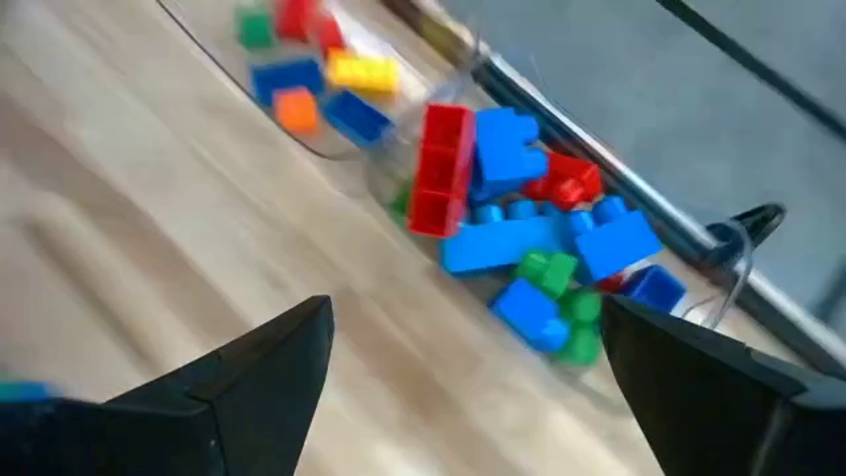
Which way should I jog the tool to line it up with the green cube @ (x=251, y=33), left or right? left
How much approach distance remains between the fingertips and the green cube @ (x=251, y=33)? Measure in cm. 37 centimeters
